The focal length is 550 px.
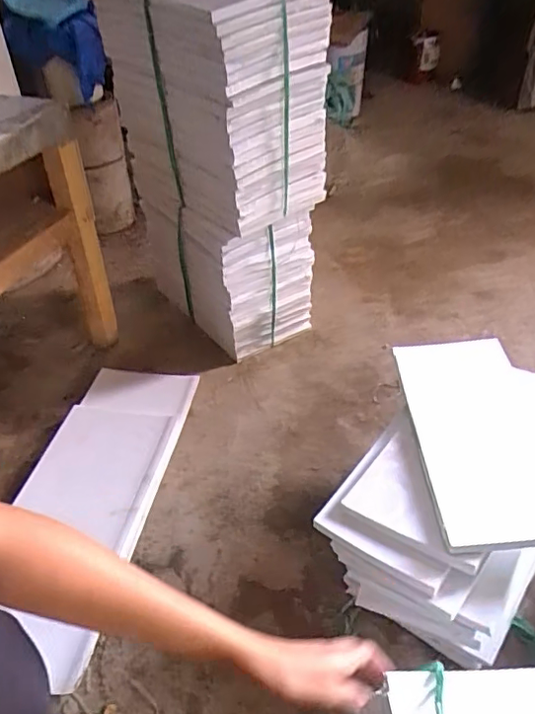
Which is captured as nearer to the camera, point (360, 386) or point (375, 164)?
point (360, 386)

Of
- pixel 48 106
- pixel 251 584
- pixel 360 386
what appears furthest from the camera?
pixel 360 386

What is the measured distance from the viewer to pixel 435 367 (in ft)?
2.228

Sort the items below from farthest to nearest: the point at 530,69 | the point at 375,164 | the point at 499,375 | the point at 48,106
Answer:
the point at 530,69, the point at 375,164, the point at 48,106, the point at 499,375

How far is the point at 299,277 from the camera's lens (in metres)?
0.881

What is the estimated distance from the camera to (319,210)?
1294 mm

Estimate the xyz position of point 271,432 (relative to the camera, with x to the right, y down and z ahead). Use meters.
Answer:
(0.006, 0.110, 0.792)

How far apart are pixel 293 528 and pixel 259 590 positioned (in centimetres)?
8.7

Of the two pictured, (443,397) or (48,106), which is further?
(48,106)

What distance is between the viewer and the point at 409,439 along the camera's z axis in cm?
59.5

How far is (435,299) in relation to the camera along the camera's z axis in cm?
104.9

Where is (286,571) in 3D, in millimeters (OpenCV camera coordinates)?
(22, 245, 609)

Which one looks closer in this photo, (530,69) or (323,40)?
(323,40)

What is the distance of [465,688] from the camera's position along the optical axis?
0.320m

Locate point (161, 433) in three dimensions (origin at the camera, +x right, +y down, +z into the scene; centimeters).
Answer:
(-15.2, 10.9, 76.8)

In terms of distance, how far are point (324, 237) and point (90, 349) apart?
0.547 metres

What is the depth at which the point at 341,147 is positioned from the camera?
1497 mm

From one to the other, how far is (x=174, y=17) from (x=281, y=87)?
0.142m

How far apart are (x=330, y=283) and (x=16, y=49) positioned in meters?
0.777

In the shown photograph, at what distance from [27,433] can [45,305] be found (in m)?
0.344

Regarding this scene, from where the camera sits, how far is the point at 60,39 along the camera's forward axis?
1.094 m

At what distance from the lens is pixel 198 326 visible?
931 mm

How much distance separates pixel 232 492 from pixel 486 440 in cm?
31.5
